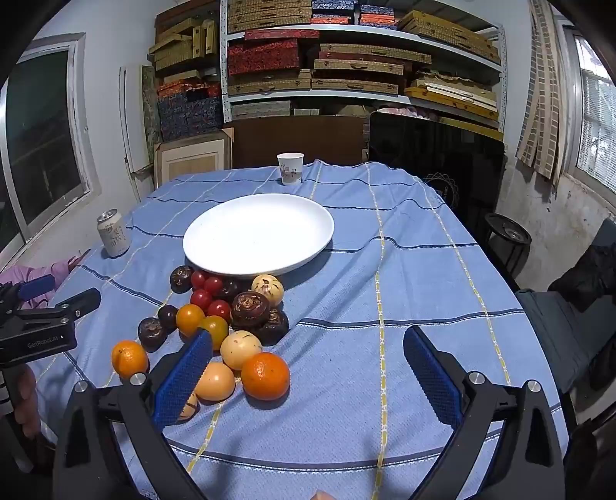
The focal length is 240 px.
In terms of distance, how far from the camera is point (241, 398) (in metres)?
0.195

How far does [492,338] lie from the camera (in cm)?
22.4

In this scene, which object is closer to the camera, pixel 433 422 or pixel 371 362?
pixel 433 422

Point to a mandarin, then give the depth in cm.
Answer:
(266, 376), 18.4 cm

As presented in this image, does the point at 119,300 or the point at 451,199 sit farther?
the point at 451,199

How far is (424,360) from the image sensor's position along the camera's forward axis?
0.266 ft

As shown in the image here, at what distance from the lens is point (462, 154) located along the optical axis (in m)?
1.172

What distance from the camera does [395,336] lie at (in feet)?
0.825

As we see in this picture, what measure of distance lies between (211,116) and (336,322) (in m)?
1.681

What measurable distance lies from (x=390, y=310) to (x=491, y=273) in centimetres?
21.1

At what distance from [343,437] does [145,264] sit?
0.413m

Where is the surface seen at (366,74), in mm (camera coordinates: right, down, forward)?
(347, -1148, 1084)

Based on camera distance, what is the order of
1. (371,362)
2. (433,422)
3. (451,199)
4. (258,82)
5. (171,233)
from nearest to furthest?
(433,422)
(371,362)
(171,233)
(258,82)
(451,199)

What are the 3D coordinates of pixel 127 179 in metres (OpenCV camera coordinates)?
(-1.262, -0.574, 1.206)

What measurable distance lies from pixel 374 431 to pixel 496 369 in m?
0.165

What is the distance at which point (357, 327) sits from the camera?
0.265 metres

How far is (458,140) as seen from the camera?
3.689ft

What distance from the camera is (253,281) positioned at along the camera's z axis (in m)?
0.285
